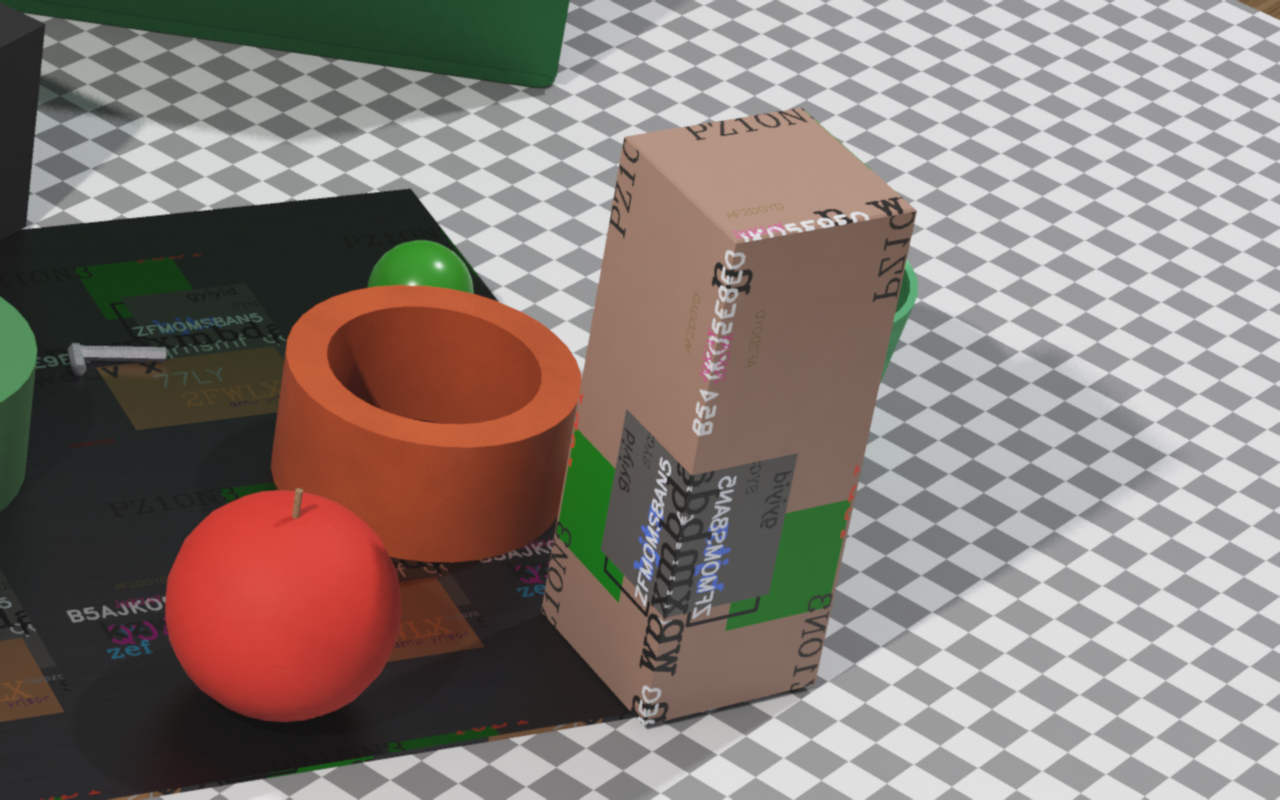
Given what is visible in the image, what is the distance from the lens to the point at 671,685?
4.938 ft

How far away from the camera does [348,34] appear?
73.22 inches

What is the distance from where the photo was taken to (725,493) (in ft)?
4.82

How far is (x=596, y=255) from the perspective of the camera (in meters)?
1.77

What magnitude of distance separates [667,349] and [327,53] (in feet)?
1.48

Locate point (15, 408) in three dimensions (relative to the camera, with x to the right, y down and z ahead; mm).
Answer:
(-212, 3, 1538)

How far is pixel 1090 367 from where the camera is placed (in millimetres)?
1755

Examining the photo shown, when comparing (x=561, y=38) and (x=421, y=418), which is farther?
(x=561, y=38)

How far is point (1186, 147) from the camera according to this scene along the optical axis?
192.0cm

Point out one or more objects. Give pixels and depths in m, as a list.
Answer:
- hex key (112, 355): 1.645 m
- box (724, 410): 1.447 m

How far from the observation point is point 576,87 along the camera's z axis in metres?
1.88

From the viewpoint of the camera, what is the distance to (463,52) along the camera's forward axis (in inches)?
73.35

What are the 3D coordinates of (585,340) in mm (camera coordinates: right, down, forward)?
(-21, -22, 1714)

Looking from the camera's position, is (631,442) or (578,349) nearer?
(631,442)

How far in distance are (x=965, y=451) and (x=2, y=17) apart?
390 millimetres

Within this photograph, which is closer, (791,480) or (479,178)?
(791,480)

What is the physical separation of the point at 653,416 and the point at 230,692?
16.3 centimetres

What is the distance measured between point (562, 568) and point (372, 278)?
0.609ft
